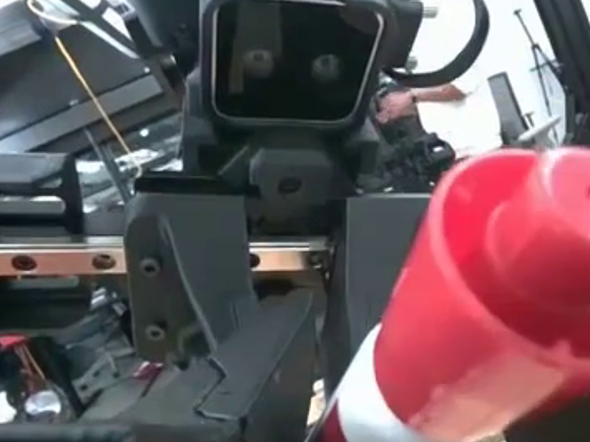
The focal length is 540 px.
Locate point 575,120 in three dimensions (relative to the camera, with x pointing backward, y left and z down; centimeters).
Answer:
(-55.8, -30.7, -11.0)

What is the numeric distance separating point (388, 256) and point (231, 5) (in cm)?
7.5

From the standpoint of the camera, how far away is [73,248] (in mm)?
155

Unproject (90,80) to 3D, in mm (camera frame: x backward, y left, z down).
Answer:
(-4358, 1573, -1091)

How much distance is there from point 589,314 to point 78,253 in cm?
14.0

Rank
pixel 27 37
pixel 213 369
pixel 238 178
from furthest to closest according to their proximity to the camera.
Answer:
pixel 27 37, pixel 238 178, pixel 213 369

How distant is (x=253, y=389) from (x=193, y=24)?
0.16 m

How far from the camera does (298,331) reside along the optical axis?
0.281 ft

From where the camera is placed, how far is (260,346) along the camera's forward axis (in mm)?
79

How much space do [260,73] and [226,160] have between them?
28mm

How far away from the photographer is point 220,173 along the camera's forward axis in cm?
16.3

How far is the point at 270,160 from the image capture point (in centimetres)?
15.7

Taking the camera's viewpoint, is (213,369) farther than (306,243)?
No

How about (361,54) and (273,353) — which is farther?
(361,54)

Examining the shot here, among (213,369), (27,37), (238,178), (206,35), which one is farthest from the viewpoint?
(27,37)

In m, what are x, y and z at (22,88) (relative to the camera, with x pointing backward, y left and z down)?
(-4.388, 2.094, -1.022)

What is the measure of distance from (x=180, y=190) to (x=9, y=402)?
14.704ft

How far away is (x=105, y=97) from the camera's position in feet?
14.32

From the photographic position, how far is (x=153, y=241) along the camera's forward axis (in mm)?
140

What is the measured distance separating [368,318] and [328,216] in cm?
4.5

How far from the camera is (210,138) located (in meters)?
0.16

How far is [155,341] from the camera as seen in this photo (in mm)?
158

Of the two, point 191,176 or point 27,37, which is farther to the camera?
point 27,37
